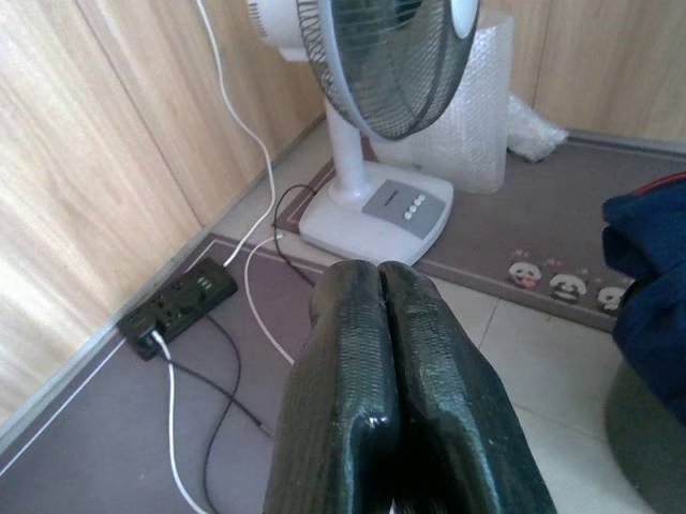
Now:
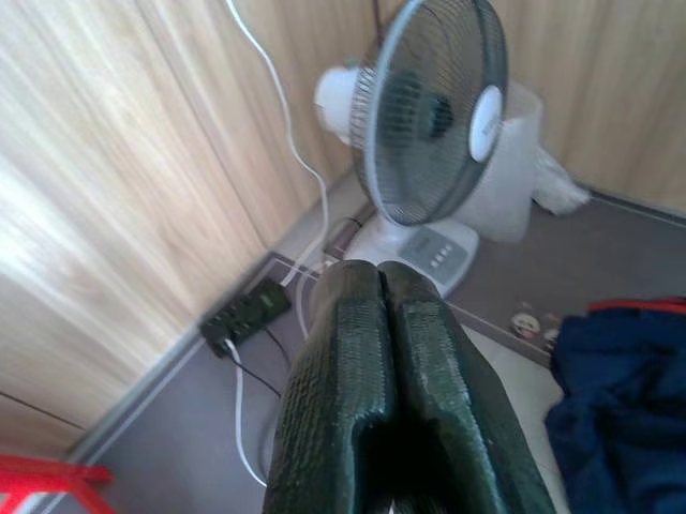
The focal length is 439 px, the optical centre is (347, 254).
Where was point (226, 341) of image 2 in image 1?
[153, 333]
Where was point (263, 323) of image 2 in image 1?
[202, 310]
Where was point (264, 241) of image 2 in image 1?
[199, 217]
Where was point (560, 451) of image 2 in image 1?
[651, 362]
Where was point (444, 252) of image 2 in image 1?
[418, 202]
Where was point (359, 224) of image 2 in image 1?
[313, 191]
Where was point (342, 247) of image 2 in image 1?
[296, 219]
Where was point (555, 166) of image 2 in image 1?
[526, 109]
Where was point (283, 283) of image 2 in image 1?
[226, 263]
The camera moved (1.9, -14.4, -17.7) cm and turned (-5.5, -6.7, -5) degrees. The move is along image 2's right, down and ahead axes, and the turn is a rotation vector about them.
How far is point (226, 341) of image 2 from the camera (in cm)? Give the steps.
Same point in image 1: (153, 333)
Lens distortion: small
With the camera's turn undone = (153, 333) rotated by (5.5, 6.7, 5) degrees = (209, 274)
Disparity in y = 274 - 341 = -67 px
Pixels from centre = 274 - 254 = 20 px
Depth = (focal length × move down - pixels from centre × move ahead) / disparity = (439 × (-14.4) - 20 × (-17.7)) / (-67) = (-6321.6 - (-354)) / (-67) = -5967.6 / (-67) = 89.1 cm
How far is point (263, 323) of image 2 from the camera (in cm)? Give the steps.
Same point in image 1: (202, 310)
Lens distortion: small
With the camera's turn undone = (202, 310) rotated by (5.5, 6.7, 5) degrees = (255, 256)
Disparity in y = 256 - 323 = -67 px
Pixels from centre = 256 - 254 = 2 px
Depth = (focal length × move down - pixels from centre × move ahead) / disparity = (439 × (-14.4) - 2 × (-17.7)) / (-67) = (-6321.6 - (-35.4)) / (-67) = -6286.2 / (-67) = 93.8 cm
